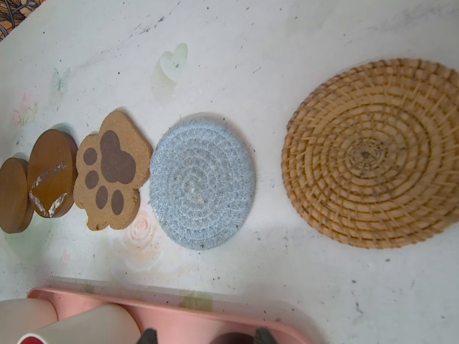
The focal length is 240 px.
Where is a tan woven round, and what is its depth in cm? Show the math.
Pixel: (390, 150)
Edges: (364, 65), (414, 242)
Size in pixels = √((414 − 364)² + (242 − 65)²) = 184 px
Actual size ≈ 10.4 cm
Distance = focal length × actual size ÷ size in pixels = 240 × 10.4 ÷ 184 = 13.6 cm
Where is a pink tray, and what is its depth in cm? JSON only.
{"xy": [186, 328], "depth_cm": 21.5}
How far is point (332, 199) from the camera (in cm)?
16.0
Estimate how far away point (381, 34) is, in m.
0.153
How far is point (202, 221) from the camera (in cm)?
20.7
